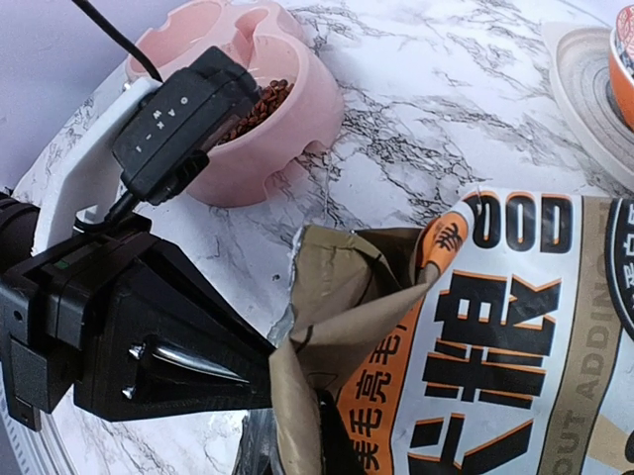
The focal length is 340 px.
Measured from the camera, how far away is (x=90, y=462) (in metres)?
0.217

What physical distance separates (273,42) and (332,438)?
28.3 cm

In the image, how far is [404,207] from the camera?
0.222m

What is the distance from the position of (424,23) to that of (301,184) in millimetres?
213

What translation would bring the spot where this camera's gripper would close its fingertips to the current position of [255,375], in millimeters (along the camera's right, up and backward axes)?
(-22, -2, -29)

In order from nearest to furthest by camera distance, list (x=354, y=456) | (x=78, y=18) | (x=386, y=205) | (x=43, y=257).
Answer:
(x=354, y=456) < (x=43, y=257) < (x=386, y=205) < (x=78, y=18)

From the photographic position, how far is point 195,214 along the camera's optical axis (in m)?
0.272

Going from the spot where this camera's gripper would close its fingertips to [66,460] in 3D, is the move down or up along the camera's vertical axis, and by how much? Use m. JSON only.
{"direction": "down", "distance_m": 0.170}

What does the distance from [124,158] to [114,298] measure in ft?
0.144

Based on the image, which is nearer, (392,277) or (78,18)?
(392,277)

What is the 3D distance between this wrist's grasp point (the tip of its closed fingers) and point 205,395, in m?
0.053

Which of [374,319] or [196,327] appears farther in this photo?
[196,327]

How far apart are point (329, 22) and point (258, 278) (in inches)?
10.91

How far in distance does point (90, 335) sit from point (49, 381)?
2.1 centimetres

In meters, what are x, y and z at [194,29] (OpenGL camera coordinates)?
(-0.142, 0.256, -0.356)

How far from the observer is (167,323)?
0.105 meters

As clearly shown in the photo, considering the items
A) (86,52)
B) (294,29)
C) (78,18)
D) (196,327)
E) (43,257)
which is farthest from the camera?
(86,52)

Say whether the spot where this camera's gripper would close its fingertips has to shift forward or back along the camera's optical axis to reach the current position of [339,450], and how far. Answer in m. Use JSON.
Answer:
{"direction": "back", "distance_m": 0.030}

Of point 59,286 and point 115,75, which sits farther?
point 115,75

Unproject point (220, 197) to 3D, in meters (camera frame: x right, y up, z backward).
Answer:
(-0.068, 0.029, -0.254)

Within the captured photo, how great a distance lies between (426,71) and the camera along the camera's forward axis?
0.850 feet

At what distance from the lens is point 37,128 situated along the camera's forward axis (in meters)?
0.413

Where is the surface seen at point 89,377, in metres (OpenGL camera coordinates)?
(-0.081, -0.053, -0.100)

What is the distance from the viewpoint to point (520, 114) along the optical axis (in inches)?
8.68

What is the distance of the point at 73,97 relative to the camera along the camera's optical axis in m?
0.427

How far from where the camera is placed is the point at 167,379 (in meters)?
0.123

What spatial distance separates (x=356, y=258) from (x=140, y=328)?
0.076 m
